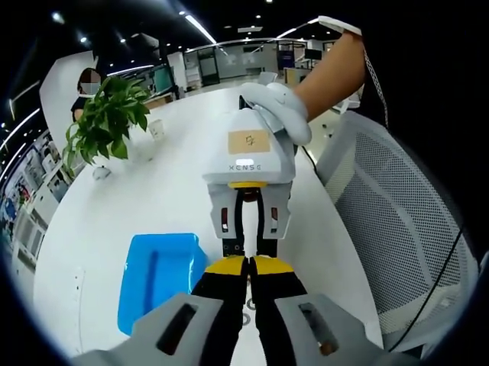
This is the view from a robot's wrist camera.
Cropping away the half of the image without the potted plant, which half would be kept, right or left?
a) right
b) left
b
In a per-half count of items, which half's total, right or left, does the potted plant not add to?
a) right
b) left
a
